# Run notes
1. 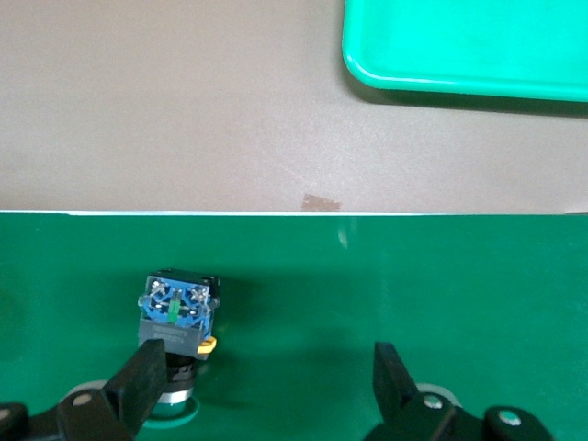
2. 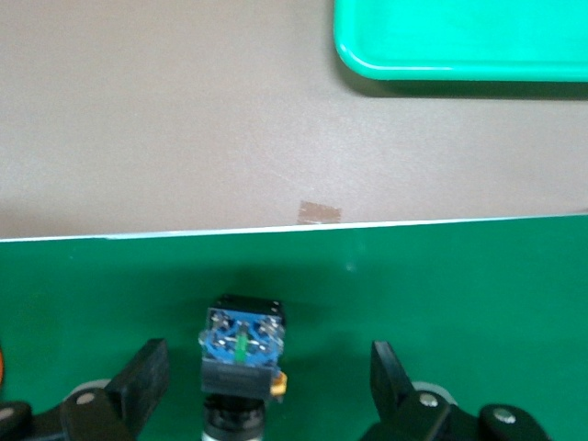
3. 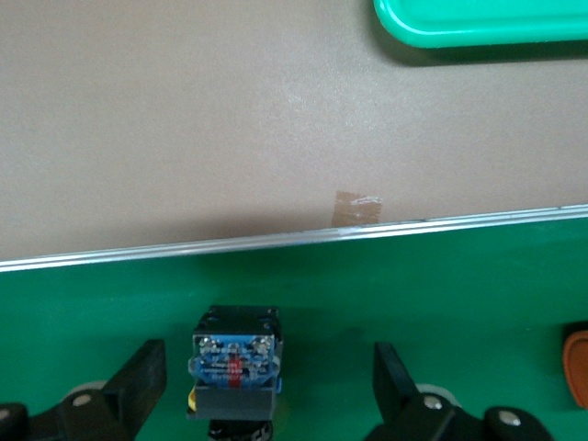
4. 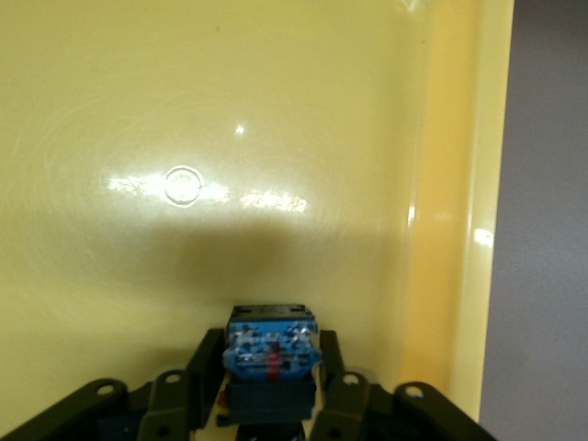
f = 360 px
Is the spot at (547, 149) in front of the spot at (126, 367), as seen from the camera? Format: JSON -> {"estimate": false}
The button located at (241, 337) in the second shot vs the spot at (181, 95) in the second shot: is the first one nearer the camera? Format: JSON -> {"estimate": true}
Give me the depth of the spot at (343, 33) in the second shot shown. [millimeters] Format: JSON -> {"estimate_mm": 223}
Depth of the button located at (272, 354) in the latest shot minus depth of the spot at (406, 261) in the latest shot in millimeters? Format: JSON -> {"estimate_mm": -41}
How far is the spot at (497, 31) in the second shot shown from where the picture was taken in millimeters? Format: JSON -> {"estimate_mm": 243}
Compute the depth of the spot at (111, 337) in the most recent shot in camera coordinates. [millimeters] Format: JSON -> {"estimate_mm": 149}
